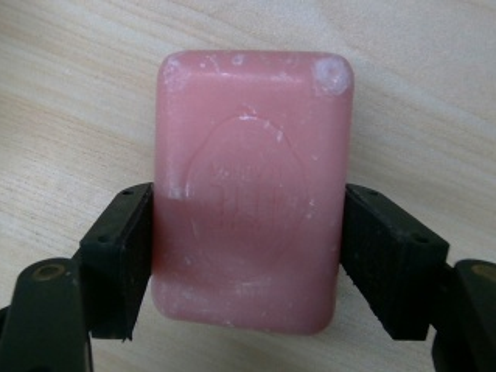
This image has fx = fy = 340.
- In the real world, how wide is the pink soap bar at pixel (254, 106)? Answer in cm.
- ~4.6 centimetres
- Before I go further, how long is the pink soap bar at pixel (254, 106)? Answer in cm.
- ~6.7 centimetres
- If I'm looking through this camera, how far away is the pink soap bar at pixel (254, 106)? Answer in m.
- ~0.078 metres
